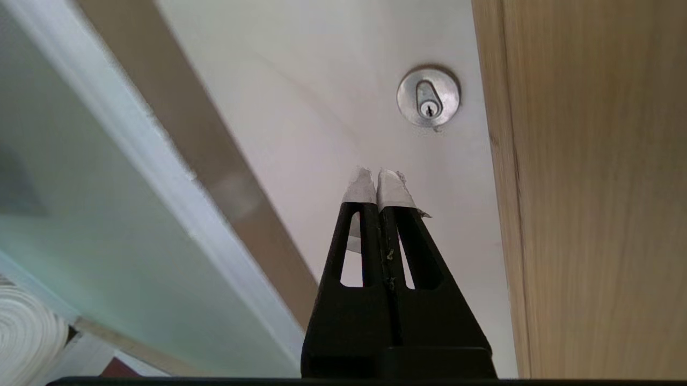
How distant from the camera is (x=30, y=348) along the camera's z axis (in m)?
0.54

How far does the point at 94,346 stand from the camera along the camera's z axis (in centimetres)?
59.2

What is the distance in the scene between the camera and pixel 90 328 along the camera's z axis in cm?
56.4

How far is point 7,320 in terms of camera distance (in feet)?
1.70

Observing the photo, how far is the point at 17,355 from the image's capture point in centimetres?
52.6
